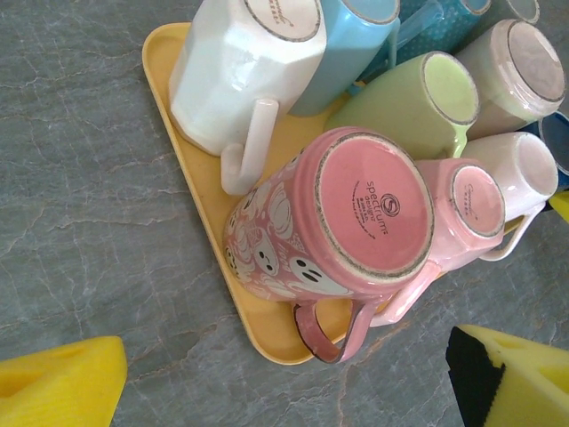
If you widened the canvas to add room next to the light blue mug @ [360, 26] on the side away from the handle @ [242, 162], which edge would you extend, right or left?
right
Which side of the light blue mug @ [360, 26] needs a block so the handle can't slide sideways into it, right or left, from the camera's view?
left
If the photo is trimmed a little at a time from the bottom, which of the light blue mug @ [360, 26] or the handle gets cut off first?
the handle
